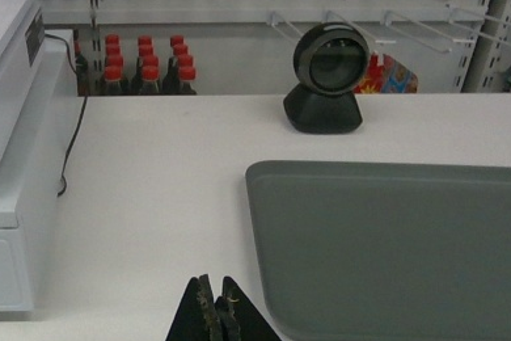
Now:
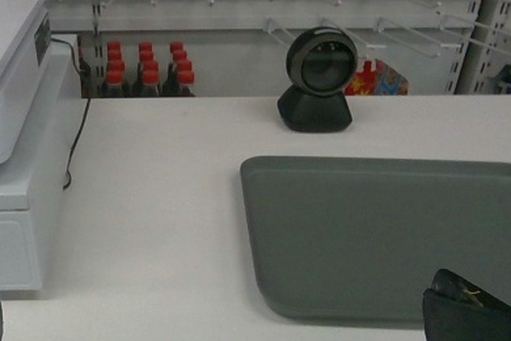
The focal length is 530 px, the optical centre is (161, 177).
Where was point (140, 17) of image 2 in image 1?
[140, 10]
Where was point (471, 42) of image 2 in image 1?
[480, 36]
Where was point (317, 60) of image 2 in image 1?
[326, 58]
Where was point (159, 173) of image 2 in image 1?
[159, 179]
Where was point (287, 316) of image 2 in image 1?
out of view
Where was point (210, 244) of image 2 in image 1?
[214, 258]
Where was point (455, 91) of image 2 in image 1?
[463, 86]
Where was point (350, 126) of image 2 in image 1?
[360, 127]
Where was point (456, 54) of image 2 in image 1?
[466, 48]
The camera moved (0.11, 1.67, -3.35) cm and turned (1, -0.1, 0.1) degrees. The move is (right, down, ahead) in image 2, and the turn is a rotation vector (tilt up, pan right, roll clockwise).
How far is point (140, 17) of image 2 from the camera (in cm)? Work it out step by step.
In image 1: (140, 10)
Lens distortion: small
With the camera's turn undone = (140, 10) rotated by (-1, 0.1, -0.1) degrees = (141, 20)
Shift in y = 20 - 17 = 3 px, too small to triangulate
Estimated depth ≈ 118.3 cm
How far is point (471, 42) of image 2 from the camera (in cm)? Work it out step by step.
In image 1: (480, 36)
Lens distortion: small
With the camera's turn undone = (480, 36) rotated by (-1, 0.1, -0.1) degrees = (480, 45)
Shift in x = 480 - 471 = 9 px, too small to triangulate
Estimated depth ≈ 126.0 cm
